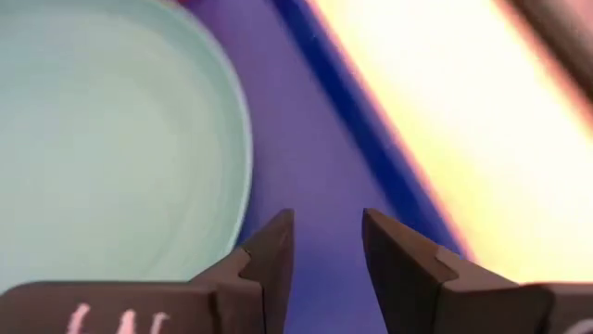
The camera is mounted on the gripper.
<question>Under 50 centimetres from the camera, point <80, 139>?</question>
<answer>Yes</answer>
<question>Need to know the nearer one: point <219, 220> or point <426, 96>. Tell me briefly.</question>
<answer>Going with point <219, 220>.</answer>
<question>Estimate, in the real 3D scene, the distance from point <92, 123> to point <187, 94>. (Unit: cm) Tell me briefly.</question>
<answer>Straight line: 6.6 centimetres.</answer>
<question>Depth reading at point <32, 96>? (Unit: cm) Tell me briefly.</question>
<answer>Depth: 20.0 centimetres.</answer>
